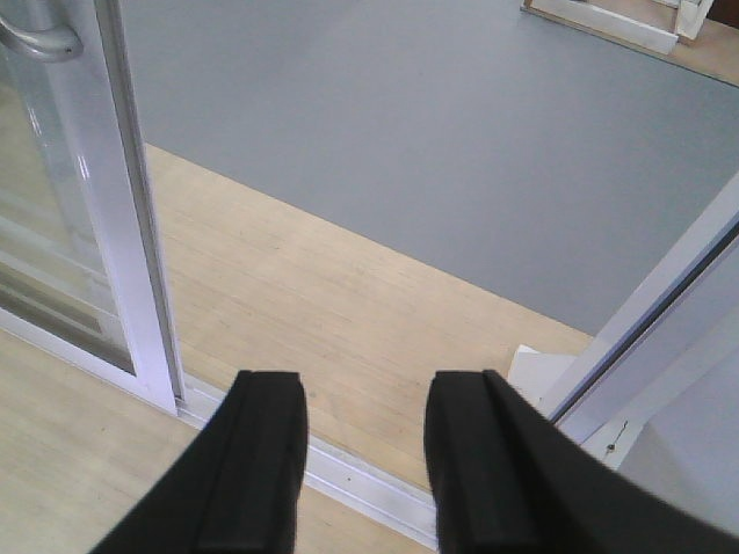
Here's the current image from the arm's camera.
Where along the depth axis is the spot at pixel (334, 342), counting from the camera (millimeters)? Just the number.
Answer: 1206
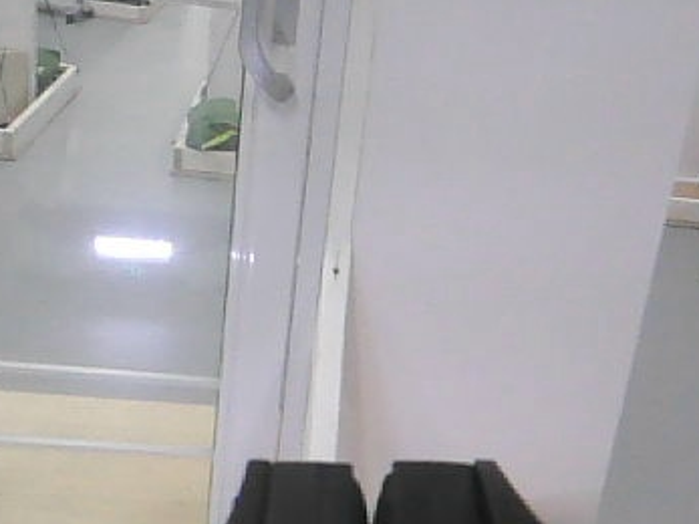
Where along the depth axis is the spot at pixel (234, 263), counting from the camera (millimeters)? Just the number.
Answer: 1205
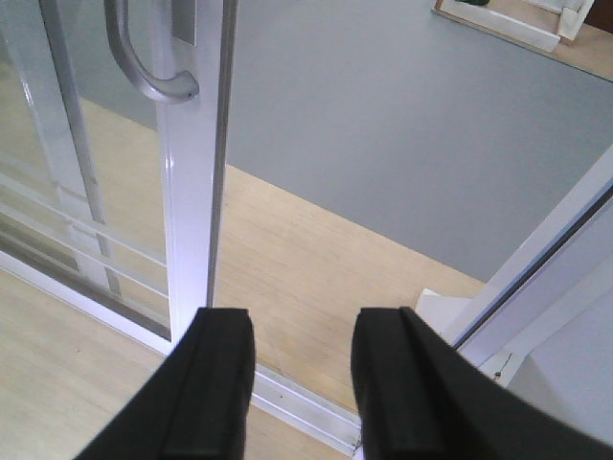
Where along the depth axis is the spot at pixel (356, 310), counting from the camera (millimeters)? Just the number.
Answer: 1228
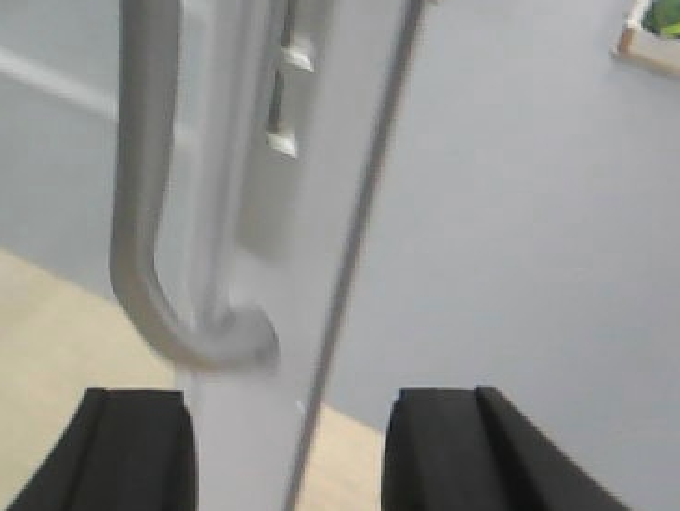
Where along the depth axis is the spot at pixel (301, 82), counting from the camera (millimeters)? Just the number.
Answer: 352
